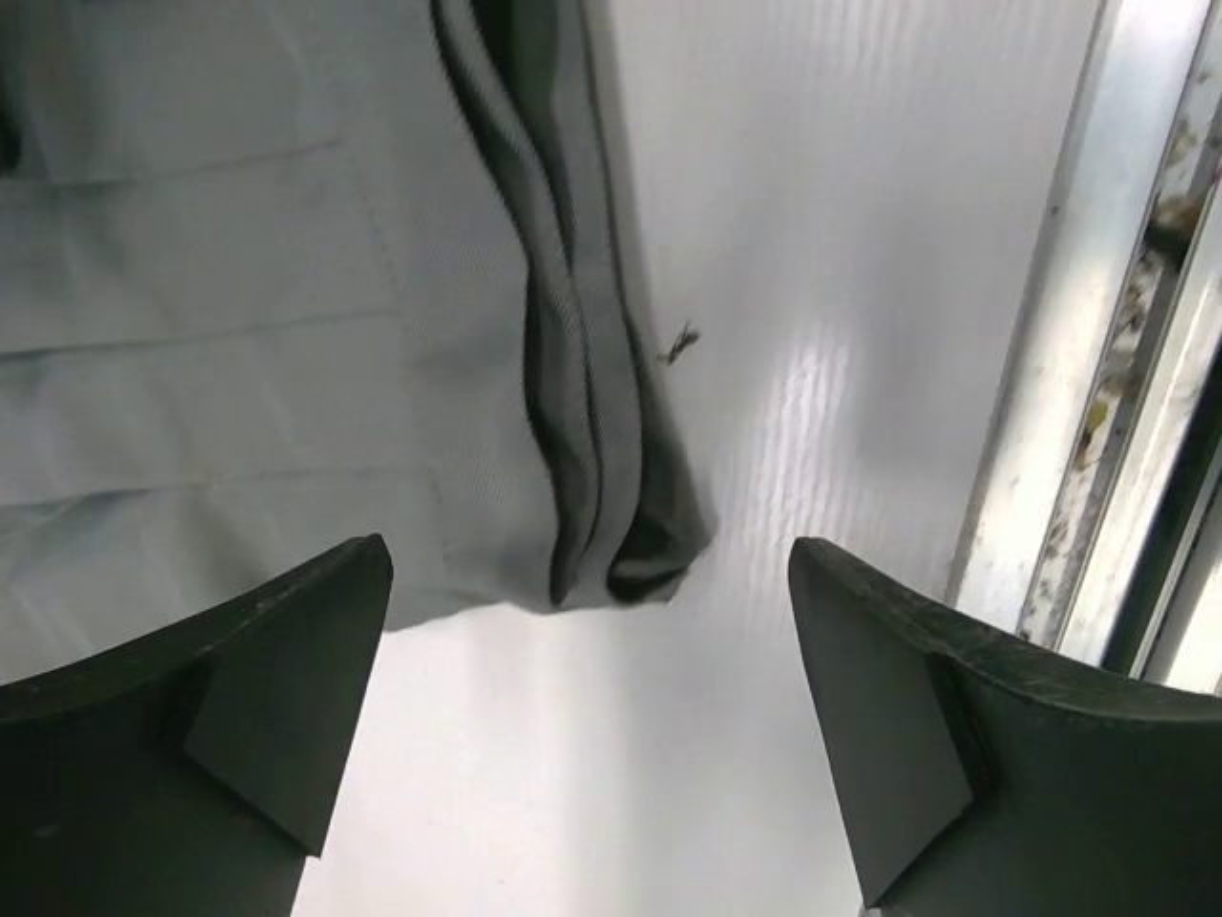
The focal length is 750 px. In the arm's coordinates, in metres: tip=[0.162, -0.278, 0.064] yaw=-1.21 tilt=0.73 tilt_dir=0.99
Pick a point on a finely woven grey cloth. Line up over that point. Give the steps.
Finely woven grey cloth: at (312, 304)
Where the gripper would land: (682, 478)
Gap right in the picture ≈ -0.105 m
Gap up in the picture ≈ 0.041 m
Picture right, in the arm's axes = (cos(yaw), sin(yaw)) = (cos(-1.21), sin(-1.21)) = (0.353, -0.936)
Picture up, in the arm's axes = (-sin(yaw), cos(yaw)) = (0.936, 0.353)
Move = gap right · picture right + gap up · picture up = -0.105 · (0.353, -0.936) + 0.041 · (0.936, 0.353) = (0.001, 0.113) m
Goal = tip + move = (0.162, -0.278) + (0.001, 0.113) = (0.163, -0.165) m
Length of the move = √(0.001² + 0.113²) = 0.113 m
Already lined up (within 0.02 m)? 0.113 ≥ 0.02, so no
